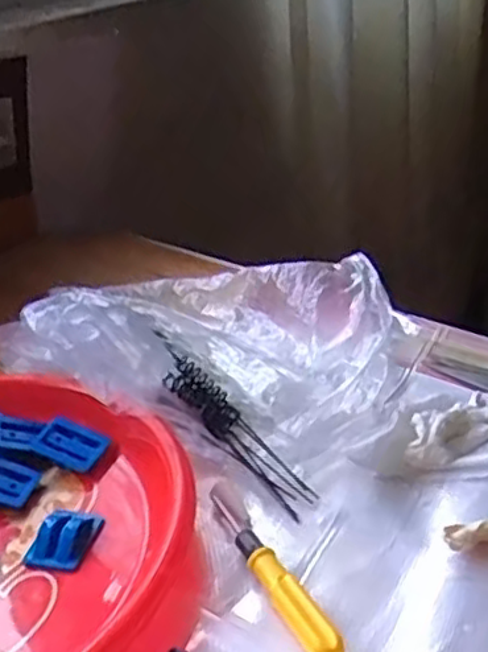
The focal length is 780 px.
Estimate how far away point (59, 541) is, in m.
0.466
